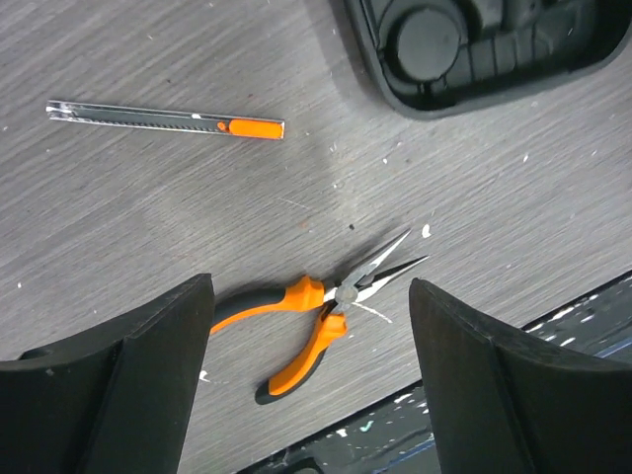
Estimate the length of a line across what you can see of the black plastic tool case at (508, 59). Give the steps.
Actual span ≈ 13.1 cm
Opposite edges: (364, 59), (611, 59)
Apparent span = 611 - 364 = 247 px
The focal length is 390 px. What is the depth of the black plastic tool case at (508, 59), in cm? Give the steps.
Depth = focal length * actual span / apparent span = 390 * 13.1 / 247 = 20.7 cm
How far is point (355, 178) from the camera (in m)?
0.241
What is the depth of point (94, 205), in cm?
22.5
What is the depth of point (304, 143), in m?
0.229
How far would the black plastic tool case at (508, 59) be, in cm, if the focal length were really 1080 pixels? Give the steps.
Depth = focal length * actual span / apparent span = 1080 * 13.1 / 247 = 57.3 cm
